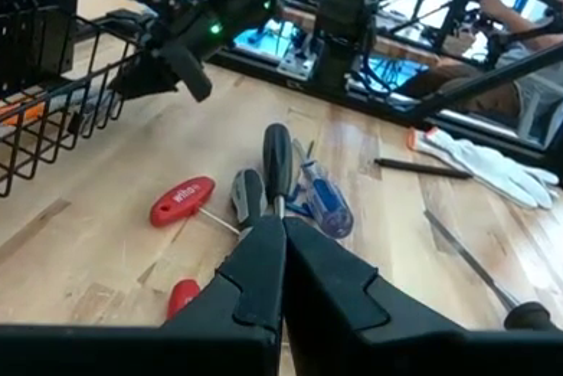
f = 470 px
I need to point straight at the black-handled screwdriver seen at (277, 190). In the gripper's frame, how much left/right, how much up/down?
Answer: 0.020 metres to the right; 0.098 metres down
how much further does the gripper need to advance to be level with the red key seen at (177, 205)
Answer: roughly 0.217 metres
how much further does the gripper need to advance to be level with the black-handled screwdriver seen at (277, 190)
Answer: roughly 0.247 metres
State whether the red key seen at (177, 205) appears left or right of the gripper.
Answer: left
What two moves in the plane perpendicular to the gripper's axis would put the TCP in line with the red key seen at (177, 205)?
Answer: 0.056 metres to the left; 0.097 metres down
